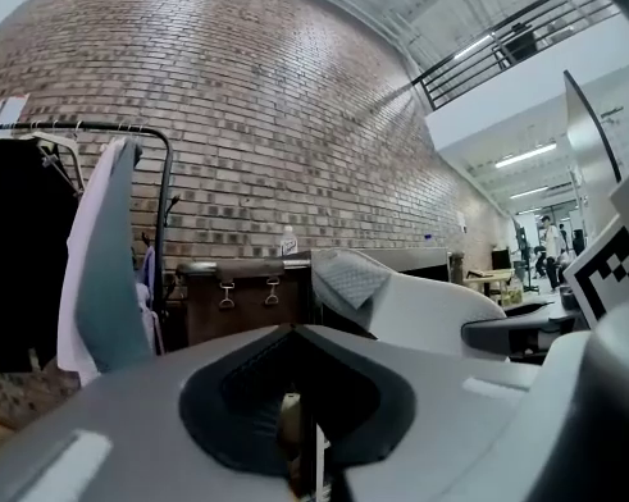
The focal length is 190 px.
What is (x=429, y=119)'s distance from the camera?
2440 millimetres

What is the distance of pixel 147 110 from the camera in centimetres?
59.0

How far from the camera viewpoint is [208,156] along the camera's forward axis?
2.503 ft

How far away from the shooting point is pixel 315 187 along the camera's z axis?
1092 millimetres

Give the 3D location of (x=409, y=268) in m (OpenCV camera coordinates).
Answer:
(0.339, 0.065, 0.667)

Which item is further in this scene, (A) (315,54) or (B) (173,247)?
(A) (315,54)

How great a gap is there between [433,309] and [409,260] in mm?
496

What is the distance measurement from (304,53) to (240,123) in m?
1.162

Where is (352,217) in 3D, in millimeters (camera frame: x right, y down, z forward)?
(251, -218, 1237)

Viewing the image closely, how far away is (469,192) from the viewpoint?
10.626 ft

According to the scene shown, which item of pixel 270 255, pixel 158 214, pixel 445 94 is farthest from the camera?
pixel 445 94

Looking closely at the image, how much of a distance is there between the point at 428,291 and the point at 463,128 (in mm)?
3239

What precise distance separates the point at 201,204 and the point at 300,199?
50.9cm

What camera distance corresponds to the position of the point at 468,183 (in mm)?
3277

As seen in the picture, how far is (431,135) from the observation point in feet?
8.018

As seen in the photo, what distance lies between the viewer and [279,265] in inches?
17.36

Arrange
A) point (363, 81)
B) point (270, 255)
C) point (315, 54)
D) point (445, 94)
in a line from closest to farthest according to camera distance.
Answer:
point (270, 255), point (315, 54), point (363, 81), point (445, 94)

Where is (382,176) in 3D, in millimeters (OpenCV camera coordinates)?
(569, -608, 1495)

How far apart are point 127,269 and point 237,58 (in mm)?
1457

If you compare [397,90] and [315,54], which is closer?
[315,54]

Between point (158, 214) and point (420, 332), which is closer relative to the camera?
point (420, 332)

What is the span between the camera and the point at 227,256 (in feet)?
2.592

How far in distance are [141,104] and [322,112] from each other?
115.0 cm
